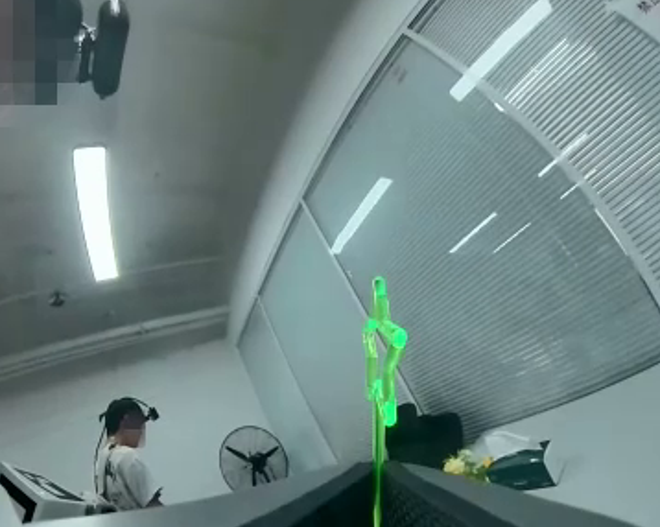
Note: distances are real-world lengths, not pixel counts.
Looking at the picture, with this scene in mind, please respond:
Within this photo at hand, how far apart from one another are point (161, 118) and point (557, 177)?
267.9cm

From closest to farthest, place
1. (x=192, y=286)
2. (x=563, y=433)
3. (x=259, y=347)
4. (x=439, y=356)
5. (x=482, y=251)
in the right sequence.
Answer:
(x=563, y=433), (x=482, y=251), (x=439, y=356), (x=259, y=347), (x=192, y=286)

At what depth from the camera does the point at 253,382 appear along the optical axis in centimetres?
292.7

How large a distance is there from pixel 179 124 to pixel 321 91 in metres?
1.345

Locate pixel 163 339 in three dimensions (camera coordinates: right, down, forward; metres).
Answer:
(-2.048, 0.837, 3.124)

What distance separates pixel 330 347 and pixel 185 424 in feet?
6.989

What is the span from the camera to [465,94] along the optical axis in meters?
0.939

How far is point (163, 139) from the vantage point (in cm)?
225.2

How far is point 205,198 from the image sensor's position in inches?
109.97

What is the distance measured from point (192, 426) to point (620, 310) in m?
3.464

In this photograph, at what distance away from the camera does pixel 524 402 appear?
76.6cm

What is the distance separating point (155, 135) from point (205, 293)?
196.5 centimetres

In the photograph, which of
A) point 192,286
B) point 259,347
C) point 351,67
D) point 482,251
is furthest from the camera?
point 192,286

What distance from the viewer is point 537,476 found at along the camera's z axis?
1.171 ft

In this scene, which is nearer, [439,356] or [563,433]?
[563,433]

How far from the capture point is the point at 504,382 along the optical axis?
2.746 feet

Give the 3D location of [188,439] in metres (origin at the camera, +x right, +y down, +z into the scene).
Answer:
(-1.550, 1.737, 2.439)

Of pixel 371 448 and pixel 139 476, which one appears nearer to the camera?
pixel 139 476

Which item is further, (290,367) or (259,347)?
(259,347)

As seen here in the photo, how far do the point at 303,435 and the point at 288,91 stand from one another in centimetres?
268.9

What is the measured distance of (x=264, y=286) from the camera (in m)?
2.373

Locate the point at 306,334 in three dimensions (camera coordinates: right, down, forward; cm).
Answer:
(-16.7, 48.3, 188.8)

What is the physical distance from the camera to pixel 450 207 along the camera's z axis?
102.0 centimetres
